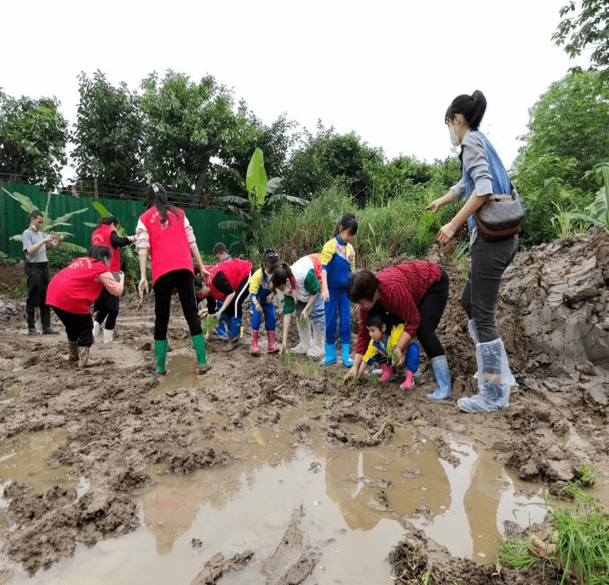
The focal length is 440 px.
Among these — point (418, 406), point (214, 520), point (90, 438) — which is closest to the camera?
point (214, 520)

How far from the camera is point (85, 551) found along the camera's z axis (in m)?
1.73

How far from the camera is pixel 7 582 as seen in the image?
1.55 m

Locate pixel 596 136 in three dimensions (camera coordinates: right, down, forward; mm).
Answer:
(11882, -6322, 18047)

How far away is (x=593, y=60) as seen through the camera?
937 centimetres

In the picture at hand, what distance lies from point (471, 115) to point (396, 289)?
1301 mm

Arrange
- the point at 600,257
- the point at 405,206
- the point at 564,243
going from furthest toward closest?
1. the point at 405,206
2. the point at 564,243
3. the point at 600,257

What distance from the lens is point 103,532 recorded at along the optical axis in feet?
6.04

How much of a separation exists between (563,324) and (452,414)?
1.42 m

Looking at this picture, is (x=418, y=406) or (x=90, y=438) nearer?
(x=90, y=438)

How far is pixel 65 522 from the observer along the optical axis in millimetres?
1878

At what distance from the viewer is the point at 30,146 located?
42.2ft

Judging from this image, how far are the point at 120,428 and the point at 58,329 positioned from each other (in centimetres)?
475

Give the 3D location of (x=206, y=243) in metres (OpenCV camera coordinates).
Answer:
(-2.95, -1.47, 13.35)

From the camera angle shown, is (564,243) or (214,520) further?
(564,243)

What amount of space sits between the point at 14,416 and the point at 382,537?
9.02ft

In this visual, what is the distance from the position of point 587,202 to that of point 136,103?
14368 mm

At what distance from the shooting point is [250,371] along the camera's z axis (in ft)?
14.1

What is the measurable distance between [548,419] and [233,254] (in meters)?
10.7

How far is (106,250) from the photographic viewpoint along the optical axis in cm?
454

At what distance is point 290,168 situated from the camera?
53.9 feet

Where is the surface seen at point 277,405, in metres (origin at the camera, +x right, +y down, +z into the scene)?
(-0.21, 0.86, 3.38)
